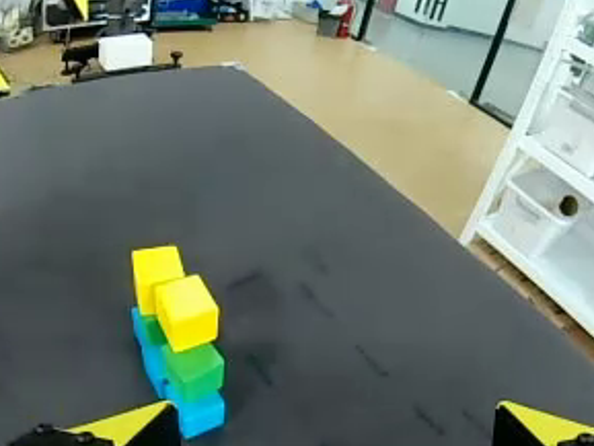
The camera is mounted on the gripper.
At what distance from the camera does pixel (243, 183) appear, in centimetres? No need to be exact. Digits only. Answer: 51
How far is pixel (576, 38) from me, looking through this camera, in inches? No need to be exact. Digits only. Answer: 51
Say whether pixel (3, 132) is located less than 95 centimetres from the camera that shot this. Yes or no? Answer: yes
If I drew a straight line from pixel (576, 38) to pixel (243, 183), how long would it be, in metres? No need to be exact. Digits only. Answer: 1.51
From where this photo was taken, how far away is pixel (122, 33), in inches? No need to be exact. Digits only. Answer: 89
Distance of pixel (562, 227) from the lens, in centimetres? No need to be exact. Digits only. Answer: 137
